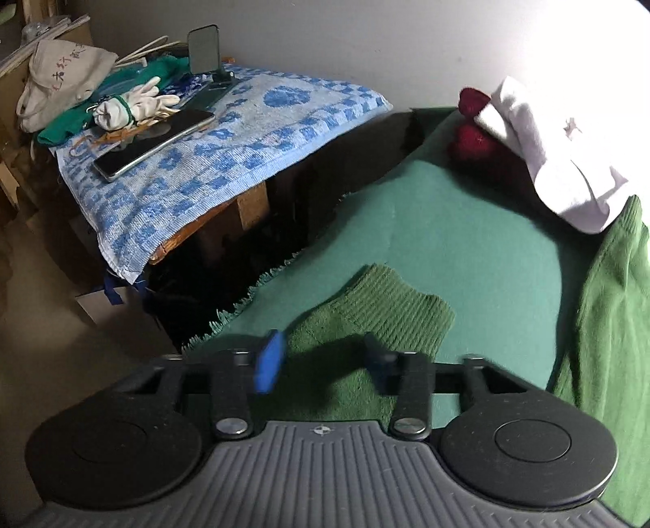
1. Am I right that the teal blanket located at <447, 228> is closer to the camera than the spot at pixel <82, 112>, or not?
yes
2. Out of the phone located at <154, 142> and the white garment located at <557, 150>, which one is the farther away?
the phone
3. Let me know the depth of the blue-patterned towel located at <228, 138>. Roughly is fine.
~13 inches
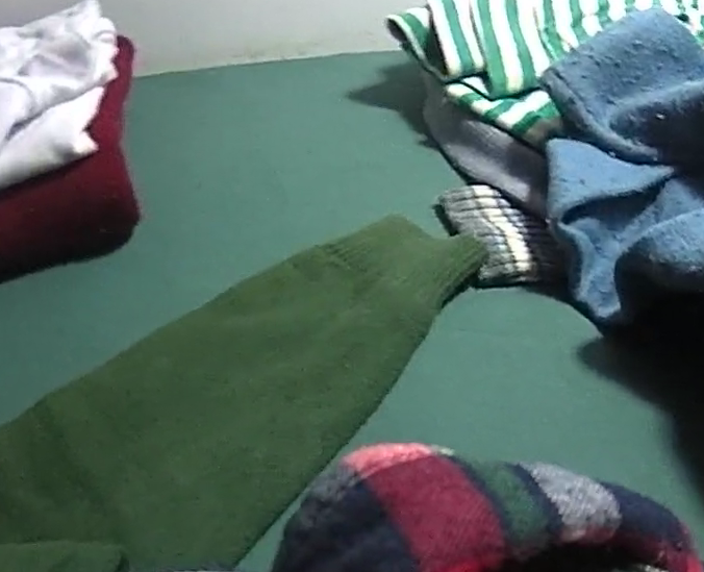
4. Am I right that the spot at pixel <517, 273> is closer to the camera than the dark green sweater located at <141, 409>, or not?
no
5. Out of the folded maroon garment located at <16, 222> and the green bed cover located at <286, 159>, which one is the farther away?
the green bed cover
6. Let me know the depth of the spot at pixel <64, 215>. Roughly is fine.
~15 inches
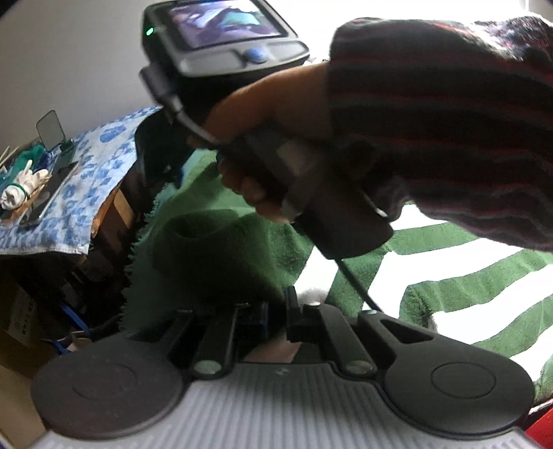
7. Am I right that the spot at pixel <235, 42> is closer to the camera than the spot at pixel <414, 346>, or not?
no
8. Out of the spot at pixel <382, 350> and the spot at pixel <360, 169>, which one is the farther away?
the spot at pixel <360, 169>
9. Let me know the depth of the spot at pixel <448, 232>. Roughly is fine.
~8 inches
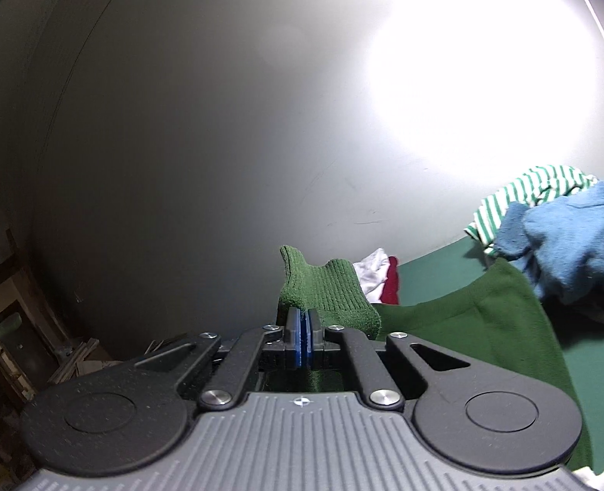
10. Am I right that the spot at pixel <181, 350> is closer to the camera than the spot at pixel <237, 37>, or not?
yes
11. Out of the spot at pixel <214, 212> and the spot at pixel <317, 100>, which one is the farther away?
the spot at pixel <214, 212>
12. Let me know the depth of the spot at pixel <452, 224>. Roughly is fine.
~23 inches
